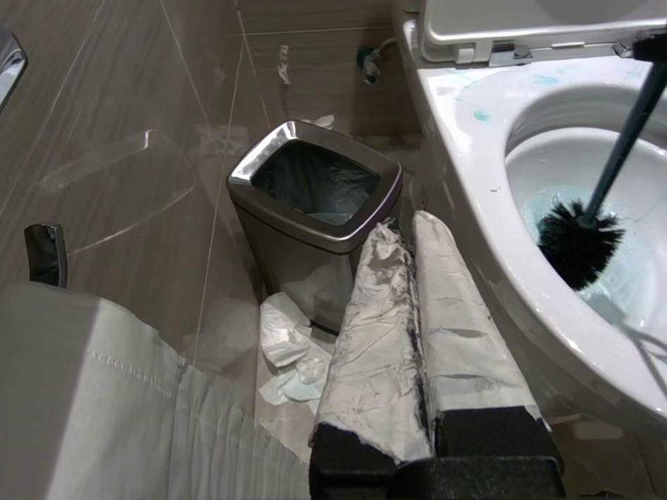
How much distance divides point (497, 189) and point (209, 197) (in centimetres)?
36.3

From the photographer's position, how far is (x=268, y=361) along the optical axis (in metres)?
0.784

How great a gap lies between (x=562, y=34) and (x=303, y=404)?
0.645 meters

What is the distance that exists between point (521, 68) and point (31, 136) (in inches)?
21.11

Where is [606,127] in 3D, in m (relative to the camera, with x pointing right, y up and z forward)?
(0.366, 0.164, 0.591)

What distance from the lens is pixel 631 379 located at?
356 millimetres

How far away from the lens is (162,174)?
466mm

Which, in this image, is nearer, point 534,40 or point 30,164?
point 30,164

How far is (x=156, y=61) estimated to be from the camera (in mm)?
480

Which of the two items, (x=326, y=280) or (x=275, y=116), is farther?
(x=275, y=116)

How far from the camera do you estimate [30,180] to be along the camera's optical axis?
0.914 ft

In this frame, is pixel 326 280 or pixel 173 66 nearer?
pixel 173 66

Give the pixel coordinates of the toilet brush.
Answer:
[625,137]

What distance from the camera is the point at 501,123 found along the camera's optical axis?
20.83 inches

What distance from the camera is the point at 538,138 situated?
1.938ft

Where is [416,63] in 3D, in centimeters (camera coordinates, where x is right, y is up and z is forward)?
(10.9, 24.0, 59.0)

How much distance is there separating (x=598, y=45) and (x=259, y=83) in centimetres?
69.7

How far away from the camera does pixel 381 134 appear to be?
1153 millimetres
